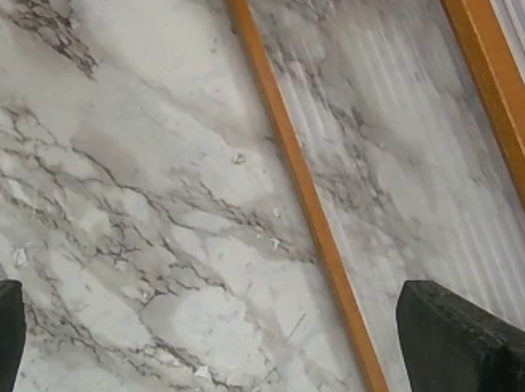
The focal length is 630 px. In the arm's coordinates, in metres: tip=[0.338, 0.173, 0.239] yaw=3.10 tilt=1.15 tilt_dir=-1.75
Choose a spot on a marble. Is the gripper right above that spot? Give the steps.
Marble: pixel (26, 107)
Where the gripper would land: (111, 341)
Error right in the image ≈ -0.056 m
Error up in the image ≈ 0.134 m
Image right, in the arm's axes = (cos(yaw), sin(yaw)) = (cos(3.10), sin(3.10)) = (-0.999, 0.042)
Image up, in the arm's axes = (-sin(yaw), cos(yaw)) = (-0.042, -0.999)
Move = error right · image right + error up · image up = -0.056 · (-0.999, 0.042) + 0.134 · (-0.042, -0.999) = (0.050, -0.136) m
New position = tip + move = (0.338, 0.173) + (0.050, -0.136) = (0.388, 0.037) m
Distance to move = √(0.050² + (-0.136)²) = 0.145 m
Lined up (within 0.02 m)? 0.145 ≥ 0.02, so no
